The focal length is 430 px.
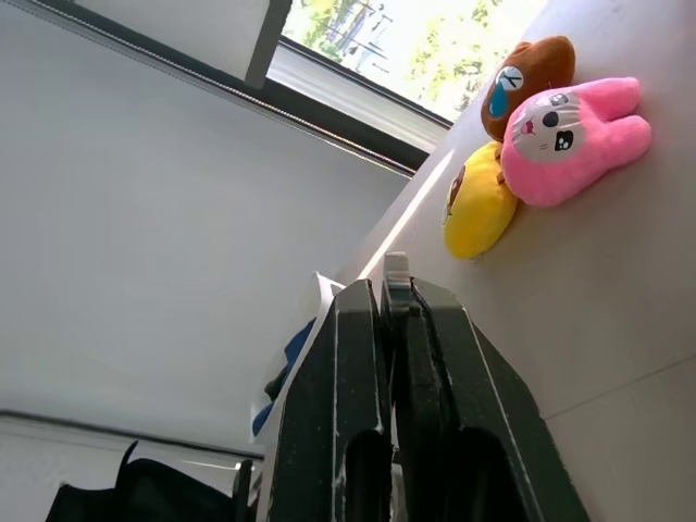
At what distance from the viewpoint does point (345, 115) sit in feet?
2.651

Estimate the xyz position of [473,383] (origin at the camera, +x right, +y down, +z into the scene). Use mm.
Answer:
(19, 18, 61)

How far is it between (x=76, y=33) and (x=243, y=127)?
0.976 ft

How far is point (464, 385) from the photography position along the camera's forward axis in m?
0.061

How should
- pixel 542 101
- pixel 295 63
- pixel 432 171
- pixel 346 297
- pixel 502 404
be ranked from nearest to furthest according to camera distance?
pixel 502 404 → pixel 346 297 → pixel 542 101 → pixel 432 171 → pixel 295 63

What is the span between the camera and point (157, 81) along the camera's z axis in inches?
29.42

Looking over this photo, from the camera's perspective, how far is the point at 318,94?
0.813 meters

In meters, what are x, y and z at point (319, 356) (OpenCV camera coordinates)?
(-0.004, 0.015, 0.068)

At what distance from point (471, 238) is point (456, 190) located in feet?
0.145

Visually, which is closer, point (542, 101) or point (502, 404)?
point (502, 404)

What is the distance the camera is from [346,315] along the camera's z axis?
0.248ft

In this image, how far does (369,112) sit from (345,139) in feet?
0.316

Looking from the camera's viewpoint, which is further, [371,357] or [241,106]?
[241,106]

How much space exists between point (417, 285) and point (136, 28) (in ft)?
2.664

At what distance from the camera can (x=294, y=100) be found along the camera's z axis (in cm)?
75.8

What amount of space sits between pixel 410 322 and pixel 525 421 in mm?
22

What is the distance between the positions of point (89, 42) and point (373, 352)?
33.71 inches

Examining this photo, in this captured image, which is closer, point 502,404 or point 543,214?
point 502,404

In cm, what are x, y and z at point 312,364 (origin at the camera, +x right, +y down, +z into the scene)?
(-0.5, 1.6, 6.7)

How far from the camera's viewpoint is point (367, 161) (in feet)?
2.799

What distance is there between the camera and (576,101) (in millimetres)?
286

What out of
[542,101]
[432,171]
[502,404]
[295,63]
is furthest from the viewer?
[295,63]

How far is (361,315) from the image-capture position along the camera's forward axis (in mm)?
75
